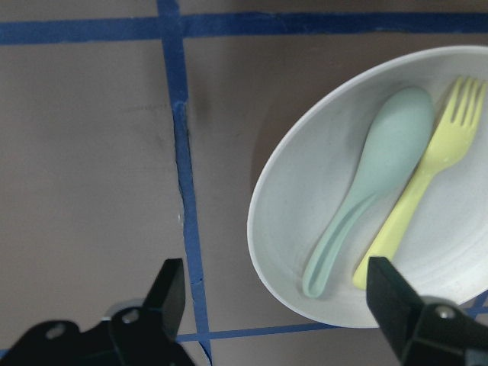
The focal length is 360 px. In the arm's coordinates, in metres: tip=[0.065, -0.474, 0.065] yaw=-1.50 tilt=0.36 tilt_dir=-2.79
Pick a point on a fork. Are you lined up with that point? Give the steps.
Fork: pixel (450, 144)
Going straight down, the gripper lands at: (263, 207)
Offset right in the picture ≈ 0.103 m
Offset up in the picture ≈ 0.030 m
Picture right, in the arm's axes = (cos(yaw), sin(yaw)) = (cos(-1.50), sin(-1.50)) = (0.071, -0.997)
Picture up, in the arm's axes = (-sin(yaw), cos(yaw)) = (0.997, 0.071)
Move = offset right × picture right + offset up × picture up = 0.103 × (0.071, -0.997) + 0.030 × (0.997, 0.071) = (0.037, -0.101) m
Goal = tip + move = (0.065, -0.474) + (0.037, -0.101) = (0.102, -0.575) m
Distance to move = √(0.037² + (-0.101)²) = 0.108 m
Lined up (within 0.02 m)? 0.108 ≥ 0.02, so no
